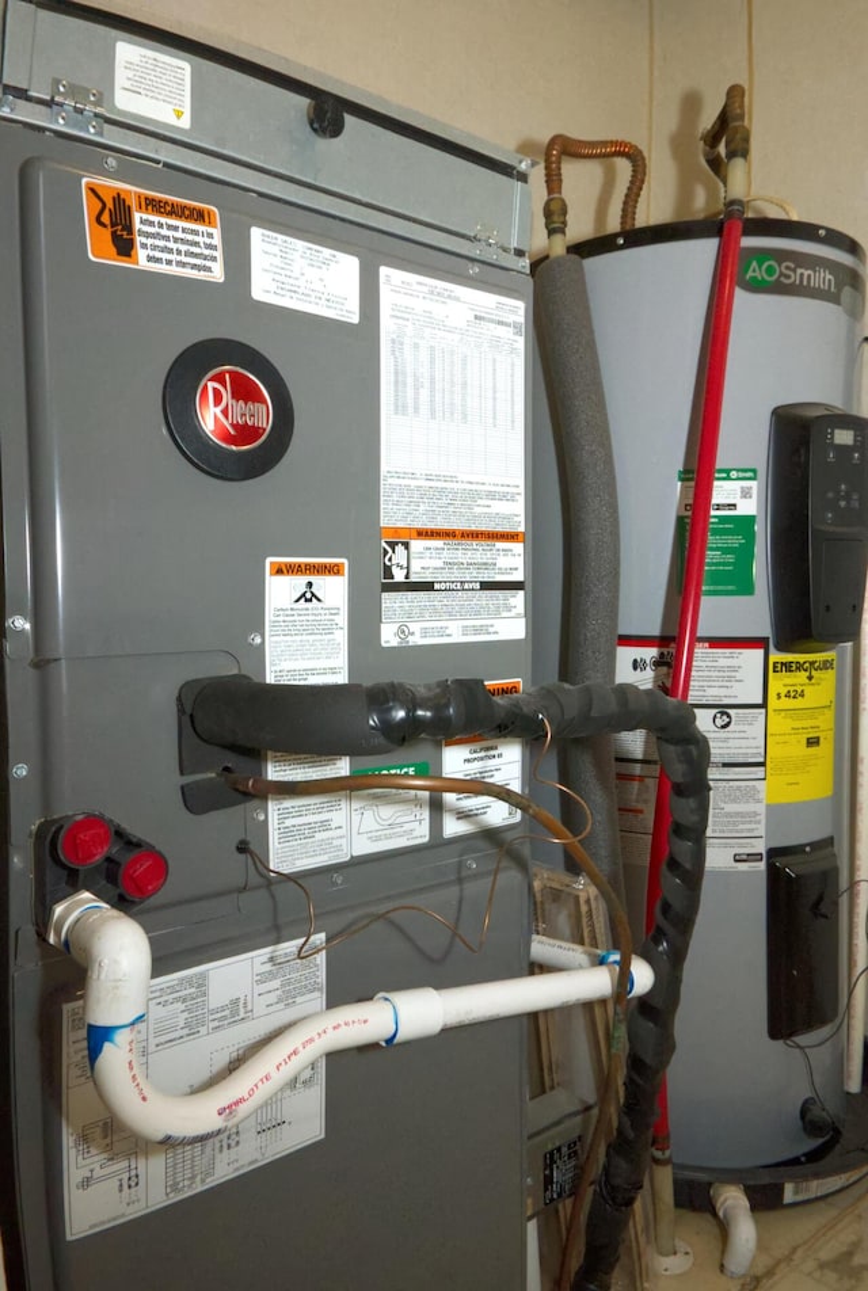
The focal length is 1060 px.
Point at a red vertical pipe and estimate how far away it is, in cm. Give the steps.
Pixel: (693, 560)
Edge pixels: (659, 1150), (734, 208)
Span in the image = √((734 − 659)² + (1150 − 208)²) = 945 px
Real span ≈ 98.6 cm
Depth = focal length × real span / span in the image = 1060 × 98.6 / 945 = 110.6 cm
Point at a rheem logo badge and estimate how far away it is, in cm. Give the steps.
Pixel: (233, 408)
Edge pixels: (212, 372), (255, 446)
Span in the image = √((255 − 212)² + (446 − 372)²) = 86 px
Real span ≈ 6.1 cm
Depth = focal length × real span / span in the image = 1060 × 6.1 / 86 = 75.2 cm
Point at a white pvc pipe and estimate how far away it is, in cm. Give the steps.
Pixel: (289, 1048)
Edge pixels: (90, 1032), (651, 983)
Span in the image = √((651 − 90)² + (1032 − 983)²) = 563 px
Real span ≈ 35.6 cm
Depth = focal length × real span / span in the image = 1060 × 35.6 / 563 = 67.0 cm
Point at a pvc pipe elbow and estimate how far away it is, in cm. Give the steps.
Pixel: (111, 964)
Edge pixels: (99, 905), (125, 1025)
Span in the image = √((125 − 99)² + (1025 − 905)²) = 123 px
Real span ≈ 7.3 cm
Depth = focal length × real span / span in the image = 1060 × 7.3 / 123 = 62.9 cm
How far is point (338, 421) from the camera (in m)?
0.81
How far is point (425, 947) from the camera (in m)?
0.88
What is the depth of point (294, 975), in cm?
80.7
